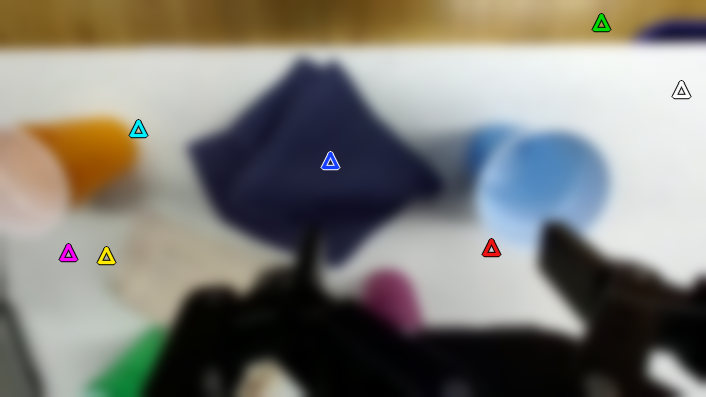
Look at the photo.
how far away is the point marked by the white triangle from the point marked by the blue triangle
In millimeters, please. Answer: Approximately 324 millimeters.
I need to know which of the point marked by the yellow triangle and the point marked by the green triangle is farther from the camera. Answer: The point marked by the green triangle.
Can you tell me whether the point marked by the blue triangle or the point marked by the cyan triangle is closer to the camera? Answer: The point marked by the blue triangle.
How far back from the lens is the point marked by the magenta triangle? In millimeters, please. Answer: Approximately 471 millimeters.
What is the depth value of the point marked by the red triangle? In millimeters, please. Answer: Approximately 428 millimeters.
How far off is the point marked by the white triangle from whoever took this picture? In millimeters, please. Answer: Approximately 367 millimeters.
